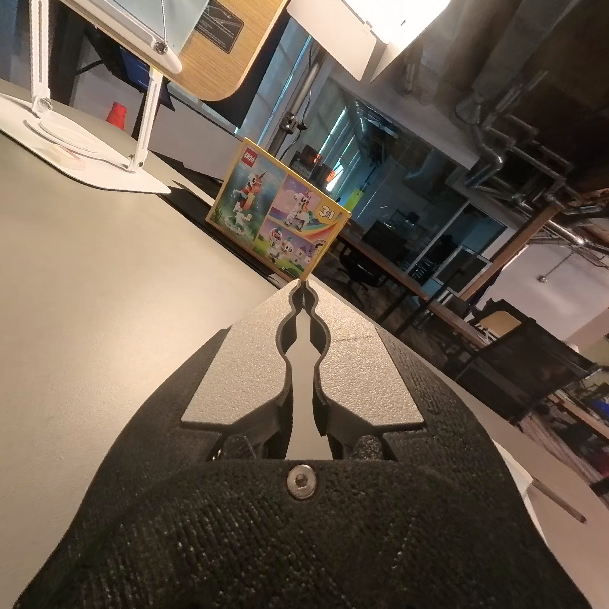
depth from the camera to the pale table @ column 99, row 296 18.5 cm.
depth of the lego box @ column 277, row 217 39.4 cm.
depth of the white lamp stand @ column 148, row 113 35.1 cm.
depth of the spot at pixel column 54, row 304 16.1 cm.
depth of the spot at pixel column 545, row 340 152.5 cm.
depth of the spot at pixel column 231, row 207 40.6 cm.
